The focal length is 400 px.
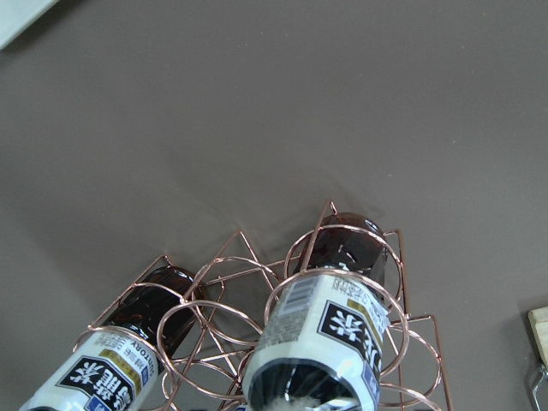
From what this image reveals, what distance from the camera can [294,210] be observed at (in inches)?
13.78

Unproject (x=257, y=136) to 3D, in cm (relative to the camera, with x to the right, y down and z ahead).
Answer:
(-1.5, -5.6, 32.7)

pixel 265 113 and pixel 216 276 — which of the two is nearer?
pixel 265 113

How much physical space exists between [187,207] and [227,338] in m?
0.146

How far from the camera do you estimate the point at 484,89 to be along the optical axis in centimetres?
28.6

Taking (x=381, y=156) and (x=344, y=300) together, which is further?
(x=381, y=156)

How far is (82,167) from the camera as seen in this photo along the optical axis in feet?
1.194

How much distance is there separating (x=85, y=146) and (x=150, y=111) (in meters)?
0.074

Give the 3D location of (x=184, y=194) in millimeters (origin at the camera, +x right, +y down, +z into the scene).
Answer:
(-82, -9, 360)

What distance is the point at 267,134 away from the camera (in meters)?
0.324

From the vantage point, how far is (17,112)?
1.149 feet

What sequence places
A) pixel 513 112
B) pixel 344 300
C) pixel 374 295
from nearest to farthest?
pixel 344 300
pixel 374 295
pixel 513 112

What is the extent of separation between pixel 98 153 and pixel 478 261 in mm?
348

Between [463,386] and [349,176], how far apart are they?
258 mm

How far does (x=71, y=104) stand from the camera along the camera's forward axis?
1.114 feet

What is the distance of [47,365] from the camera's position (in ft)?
1.612

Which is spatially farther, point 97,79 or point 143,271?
point 143,271

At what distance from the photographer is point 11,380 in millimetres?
515

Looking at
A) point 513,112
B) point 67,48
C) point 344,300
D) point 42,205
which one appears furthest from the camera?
point 42,205

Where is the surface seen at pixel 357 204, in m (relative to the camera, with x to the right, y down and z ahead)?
(0.070, 0.000, 0.338)

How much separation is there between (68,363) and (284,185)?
0.686ft

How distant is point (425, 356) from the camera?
396 millimetres

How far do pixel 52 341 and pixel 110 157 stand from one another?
0.865ft
